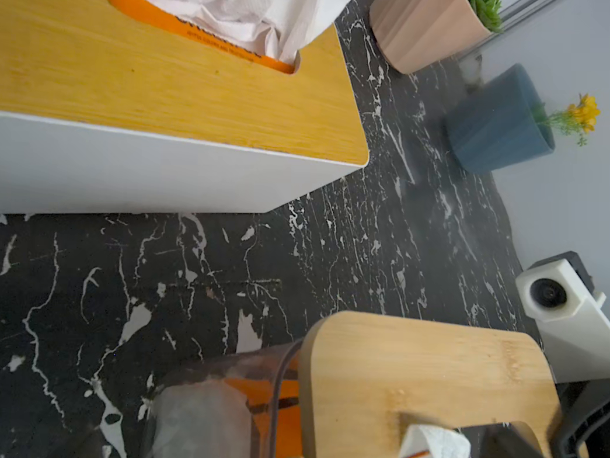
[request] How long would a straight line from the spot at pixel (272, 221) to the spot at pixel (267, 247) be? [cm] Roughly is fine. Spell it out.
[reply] Two centimetres
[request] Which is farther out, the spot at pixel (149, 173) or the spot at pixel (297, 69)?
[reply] The spot at pixel (297, 69)
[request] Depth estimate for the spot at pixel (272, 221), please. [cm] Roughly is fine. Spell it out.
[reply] Thirty centimetres
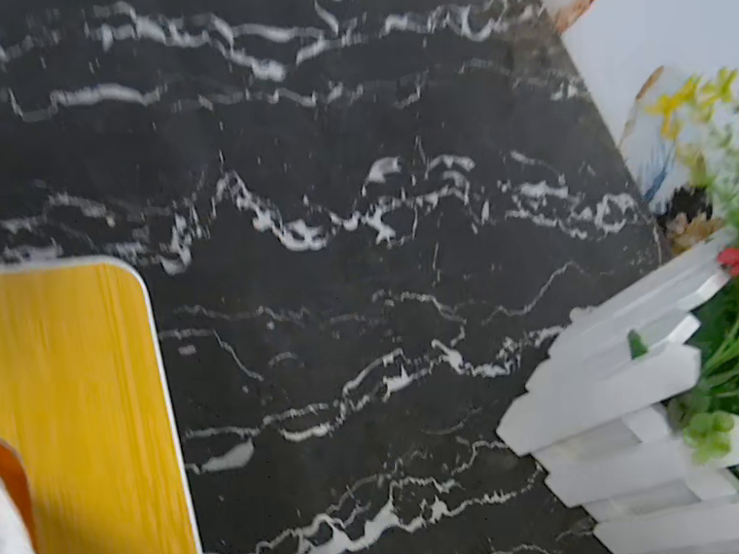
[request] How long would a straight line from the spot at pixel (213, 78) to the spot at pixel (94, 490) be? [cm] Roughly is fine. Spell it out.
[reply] Twenty-seven centimetres
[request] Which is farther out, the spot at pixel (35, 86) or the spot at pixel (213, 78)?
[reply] The spot at pixel (213, 78)
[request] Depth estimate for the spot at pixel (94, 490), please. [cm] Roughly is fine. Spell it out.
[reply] Eighteen centimetres
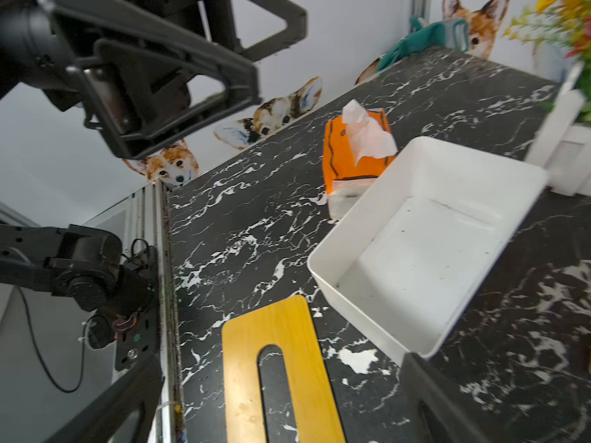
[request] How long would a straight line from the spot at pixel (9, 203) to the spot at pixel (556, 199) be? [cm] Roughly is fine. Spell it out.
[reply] Ninety-six centimetres
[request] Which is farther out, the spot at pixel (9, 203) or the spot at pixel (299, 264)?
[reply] The spot at pixel (9, 203)
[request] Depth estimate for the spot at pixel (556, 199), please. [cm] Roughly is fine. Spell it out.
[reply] Thirty-three centimetres
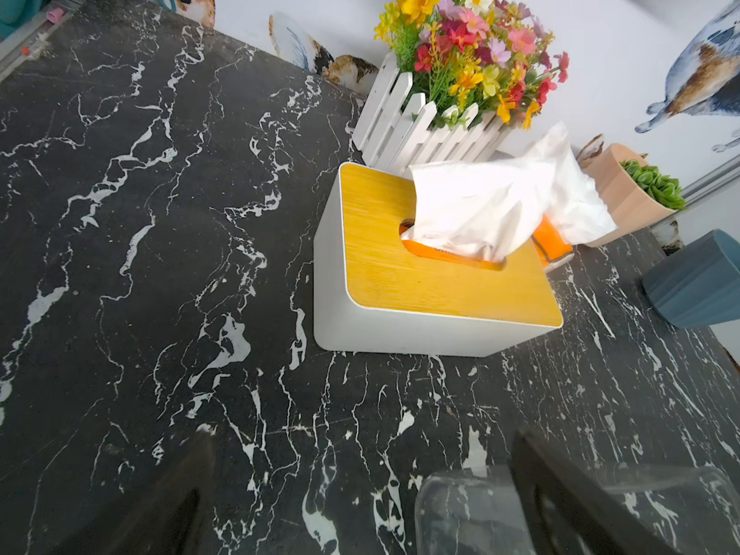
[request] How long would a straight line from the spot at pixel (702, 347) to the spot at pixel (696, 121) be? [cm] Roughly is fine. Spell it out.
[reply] Forty centimetres
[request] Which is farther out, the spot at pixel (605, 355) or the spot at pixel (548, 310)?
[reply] The spot at pixel (605, 355)
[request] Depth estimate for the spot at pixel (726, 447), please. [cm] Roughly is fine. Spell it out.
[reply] Forty-six centimetres
